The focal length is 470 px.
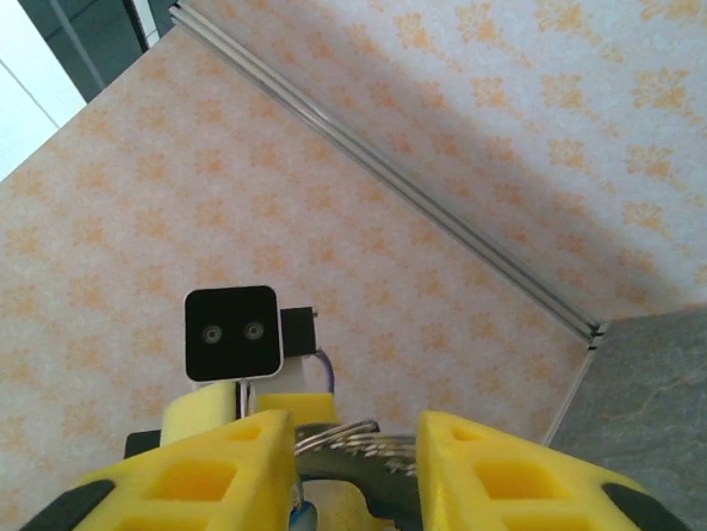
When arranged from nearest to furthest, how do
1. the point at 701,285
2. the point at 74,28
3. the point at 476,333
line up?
the point at 701,285 < the point at 476,333 < the point at 74,28

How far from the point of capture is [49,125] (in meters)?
2.313

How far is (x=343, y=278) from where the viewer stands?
0.801m

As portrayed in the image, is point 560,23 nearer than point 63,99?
Yes

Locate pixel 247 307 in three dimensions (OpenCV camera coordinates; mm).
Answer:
(-48, 19, 210)

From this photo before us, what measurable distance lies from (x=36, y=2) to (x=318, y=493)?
2754mm

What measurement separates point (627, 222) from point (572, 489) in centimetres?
63.9

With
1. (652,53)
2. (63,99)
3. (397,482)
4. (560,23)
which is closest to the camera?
(397,482)

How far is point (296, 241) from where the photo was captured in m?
0.799

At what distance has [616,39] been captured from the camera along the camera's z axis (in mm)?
426

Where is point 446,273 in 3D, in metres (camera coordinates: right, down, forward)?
(0.167, 0.015, 0.839)

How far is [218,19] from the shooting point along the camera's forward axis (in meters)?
0.804

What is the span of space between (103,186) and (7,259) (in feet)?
0.576

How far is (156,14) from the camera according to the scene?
101.03 inches

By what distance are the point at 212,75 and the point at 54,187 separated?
0.326 metres

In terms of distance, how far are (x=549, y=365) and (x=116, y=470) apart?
879mm

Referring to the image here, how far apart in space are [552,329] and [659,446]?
0.332 meters

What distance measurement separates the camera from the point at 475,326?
32.66 inches

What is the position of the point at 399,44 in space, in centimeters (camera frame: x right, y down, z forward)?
(6.1, -28.7, 59.8)

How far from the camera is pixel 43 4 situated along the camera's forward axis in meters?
2.127

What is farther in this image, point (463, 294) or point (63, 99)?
point (63, 99)

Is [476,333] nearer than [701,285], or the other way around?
[701,285]

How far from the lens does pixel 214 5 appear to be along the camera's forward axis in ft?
2.562
